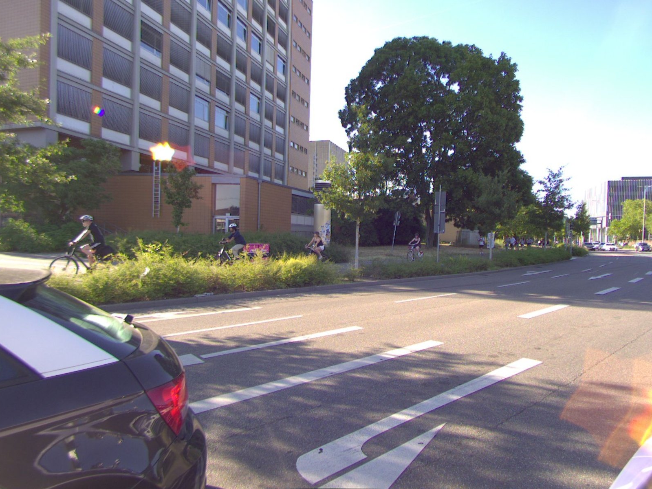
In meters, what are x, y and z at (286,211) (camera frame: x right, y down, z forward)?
(-3.10, -2.51, 31.65)

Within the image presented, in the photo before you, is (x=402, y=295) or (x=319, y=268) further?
(x=319, y=268)

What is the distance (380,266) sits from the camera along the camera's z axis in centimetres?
1589

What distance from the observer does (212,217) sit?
2755 cm

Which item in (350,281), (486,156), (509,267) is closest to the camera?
(350,281)

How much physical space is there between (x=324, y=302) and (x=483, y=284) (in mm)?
6992

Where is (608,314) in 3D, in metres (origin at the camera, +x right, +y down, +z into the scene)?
(5.89, 1.40, 8.32)

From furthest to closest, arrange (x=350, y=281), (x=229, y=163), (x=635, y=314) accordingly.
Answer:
(x=229, y=163) > (x=350, y=281) > (x=635, y=314)

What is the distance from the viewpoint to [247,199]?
26857mm

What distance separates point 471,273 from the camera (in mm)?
18929

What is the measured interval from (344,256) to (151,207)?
14837mm

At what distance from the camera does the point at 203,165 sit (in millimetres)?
40829

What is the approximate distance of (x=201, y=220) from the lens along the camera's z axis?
27.5 metres

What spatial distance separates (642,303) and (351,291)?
24.2 ft

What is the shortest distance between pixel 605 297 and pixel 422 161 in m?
22.1

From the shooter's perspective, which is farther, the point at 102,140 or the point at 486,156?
the point at 486,156

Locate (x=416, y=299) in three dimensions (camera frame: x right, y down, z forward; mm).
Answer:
(2352, 1374, 10445)

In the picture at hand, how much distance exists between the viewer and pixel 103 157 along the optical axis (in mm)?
24734

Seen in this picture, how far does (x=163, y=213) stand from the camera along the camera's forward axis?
2821cm

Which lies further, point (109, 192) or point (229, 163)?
point (229, 163)

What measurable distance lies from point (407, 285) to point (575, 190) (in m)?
24.4

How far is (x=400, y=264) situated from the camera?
15843 millimetres

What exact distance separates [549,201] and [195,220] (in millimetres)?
26222
